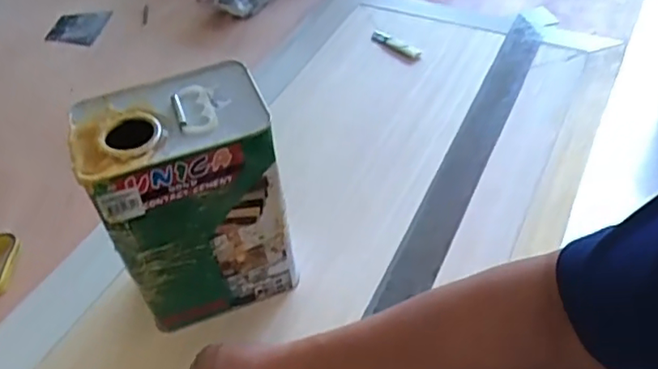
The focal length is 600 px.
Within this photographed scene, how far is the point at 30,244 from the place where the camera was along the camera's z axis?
720 millimetres

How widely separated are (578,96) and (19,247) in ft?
2.459

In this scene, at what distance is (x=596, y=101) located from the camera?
0.825 m

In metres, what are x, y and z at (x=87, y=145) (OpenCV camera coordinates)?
(-0.194, -0.032, 0.484)

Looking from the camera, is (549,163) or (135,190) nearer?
(135,190)

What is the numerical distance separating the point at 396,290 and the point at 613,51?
54.4 cm

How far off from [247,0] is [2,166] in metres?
0.515

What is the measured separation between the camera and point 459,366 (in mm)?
407

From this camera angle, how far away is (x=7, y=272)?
0.700 metres

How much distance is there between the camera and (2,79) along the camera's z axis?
1.157 m

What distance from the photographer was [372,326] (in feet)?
1.396

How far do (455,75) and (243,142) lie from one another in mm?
472

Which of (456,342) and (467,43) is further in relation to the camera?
(467,43)

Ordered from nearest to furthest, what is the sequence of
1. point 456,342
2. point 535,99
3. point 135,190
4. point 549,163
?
point 456,342 → point 135,190 → point 549,163 → point 535,99

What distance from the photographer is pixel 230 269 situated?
585 millimetres

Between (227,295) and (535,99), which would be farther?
(535,99)

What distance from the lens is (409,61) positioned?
36.51 inches

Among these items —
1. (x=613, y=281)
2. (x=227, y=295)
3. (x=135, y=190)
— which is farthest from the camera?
(x=227, y=295)

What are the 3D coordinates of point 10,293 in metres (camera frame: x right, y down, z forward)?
(-0.360, 0.123, 0.681)

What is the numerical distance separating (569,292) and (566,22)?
0.766m

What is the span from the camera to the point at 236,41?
1.141 meters

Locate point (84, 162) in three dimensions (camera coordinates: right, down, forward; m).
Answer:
(-0.191, -0.017, 0.470)

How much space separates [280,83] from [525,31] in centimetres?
45.8
